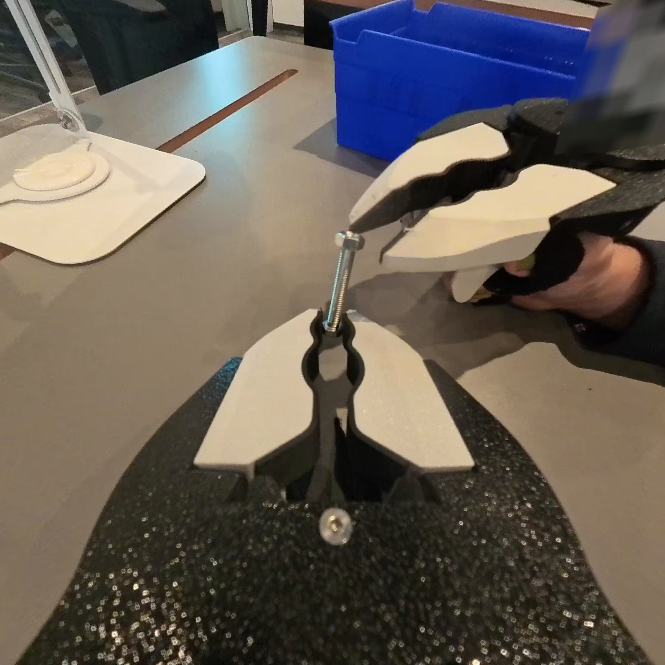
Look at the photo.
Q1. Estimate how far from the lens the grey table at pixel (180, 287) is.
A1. The camera is 207 millimetres from the grey table at pixel (180, 287).

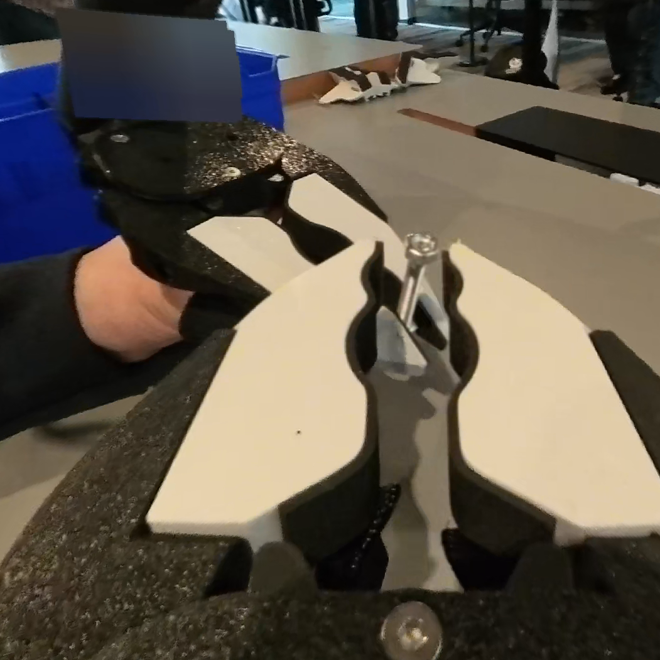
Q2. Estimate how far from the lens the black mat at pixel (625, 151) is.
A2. The camera is 389 millimetres from the black mat at pixel (625, 151).

